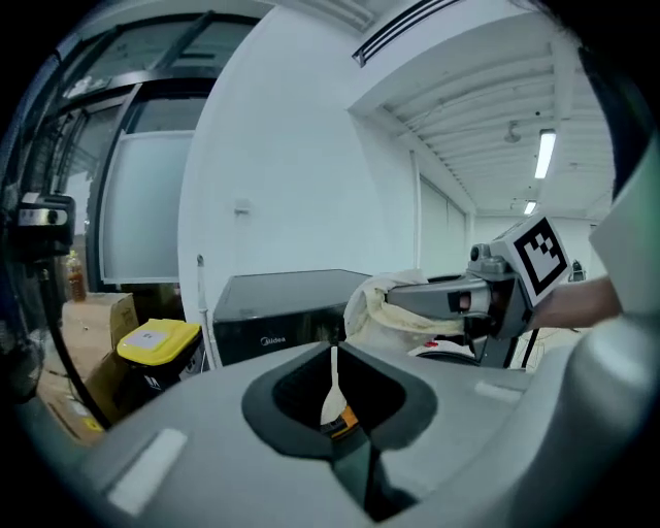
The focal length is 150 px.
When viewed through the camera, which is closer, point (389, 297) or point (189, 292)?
point (389, 297)

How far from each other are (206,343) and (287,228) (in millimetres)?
792

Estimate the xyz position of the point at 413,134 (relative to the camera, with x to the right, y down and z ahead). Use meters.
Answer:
(1.074, -1.759, 1.571)

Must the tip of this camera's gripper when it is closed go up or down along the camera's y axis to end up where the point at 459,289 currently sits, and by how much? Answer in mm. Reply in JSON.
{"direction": "up", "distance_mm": 32}

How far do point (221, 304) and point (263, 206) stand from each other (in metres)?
0.78

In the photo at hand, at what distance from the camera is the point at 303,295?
1.320 ft

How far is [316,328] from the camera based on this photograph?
309 mm

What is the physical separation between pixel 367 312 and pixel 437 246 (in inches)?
122.92

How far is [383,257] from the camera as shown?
5.036 feet

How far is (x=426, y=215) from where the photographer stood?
224.8 cm

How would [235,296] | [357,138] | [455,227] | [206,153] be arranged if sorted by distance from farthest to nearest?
1. [455,227]
2. [357,138]
3. [206,153]
4. [235,296]

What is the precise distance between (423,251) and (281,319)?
2.49 m

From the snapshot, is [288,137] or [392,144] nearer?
[288,137]

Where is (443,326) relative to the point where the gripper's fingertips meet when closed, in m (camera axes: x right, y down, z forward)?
(0.100, 0.005, 0.016)

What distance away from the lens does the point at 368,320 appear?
15.6 centimetres

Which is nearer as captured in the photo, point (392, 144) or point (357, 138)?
point (357, 138)

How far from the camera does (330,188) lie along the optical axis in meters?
1.14

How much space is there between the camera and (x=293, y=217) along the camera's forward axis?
1010mm

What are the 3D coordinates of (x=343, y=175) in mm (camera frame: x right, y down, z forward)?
(95, -752, 1189)

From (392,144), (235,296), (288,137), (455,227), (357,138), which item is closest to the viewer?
(235,296)

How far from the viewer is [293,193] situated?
3.247ft

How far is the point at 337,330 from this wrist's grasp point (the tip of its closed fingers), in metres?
0.24

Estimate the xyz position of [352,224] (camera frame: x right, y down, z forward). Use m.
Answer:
(0.166, -0.352, 1.282)

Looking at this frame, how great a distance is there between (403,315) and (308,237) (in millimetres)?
1005

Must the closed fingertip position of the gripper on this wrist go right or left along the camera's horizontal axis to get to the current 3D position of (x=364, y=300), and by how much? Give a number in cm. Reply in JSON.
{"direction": "right", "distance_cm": 2.6}

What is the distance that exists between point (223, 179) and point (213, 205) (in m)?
0.17

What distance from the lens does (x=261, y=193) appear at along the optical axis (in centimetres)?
88.1
